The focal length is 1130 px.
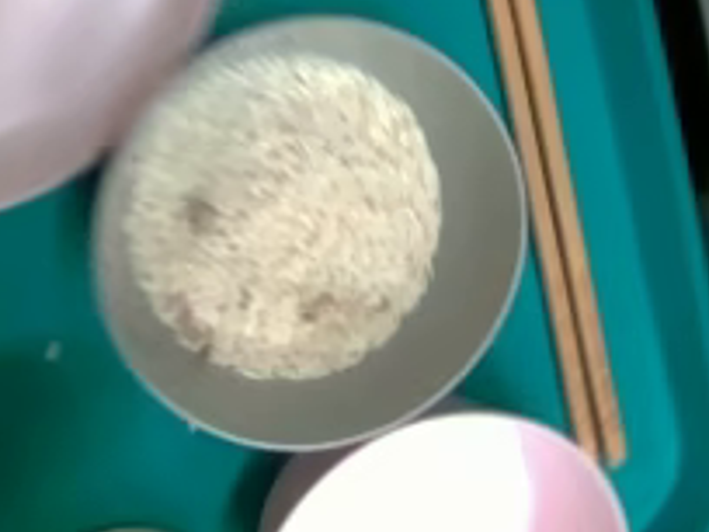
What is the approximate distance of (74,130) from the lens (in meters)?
0.314

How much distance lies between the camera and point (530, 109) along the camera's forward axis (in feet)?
1.190

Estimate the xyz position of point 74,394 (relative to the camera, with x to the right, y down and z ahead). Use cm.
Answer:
(-8.6, 3.9, 34.8)

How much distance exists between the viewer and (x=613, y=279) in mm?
390

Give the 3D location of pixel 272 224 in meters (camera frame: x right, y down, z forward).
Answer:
(-0.025, -0.013, 0.341)

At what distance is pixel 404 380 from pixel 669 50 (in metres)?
0.135

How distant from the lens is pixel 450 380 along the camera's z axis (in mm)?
334

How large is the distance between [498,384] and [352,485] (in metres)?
0.063

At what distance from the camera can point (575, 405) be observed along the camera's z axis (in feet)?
1.296

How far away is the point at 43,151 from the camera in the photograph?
12.37 inches

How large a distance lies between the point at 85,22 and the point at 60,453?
13.4 centimetres

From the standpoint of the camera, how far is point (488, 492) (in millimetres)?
373

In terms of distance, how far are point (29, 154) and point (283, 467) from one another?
129 mm

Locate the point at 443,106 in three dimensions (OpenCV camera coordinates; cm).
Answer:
(2.5, -4.6, 32.1)

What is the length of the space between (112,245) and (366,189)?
0.077 metres

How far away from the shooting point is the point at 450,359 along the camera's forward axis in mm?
337

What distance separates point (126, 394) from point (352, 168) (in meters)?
0.099

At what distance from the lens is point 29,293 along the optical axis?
0.335 metres
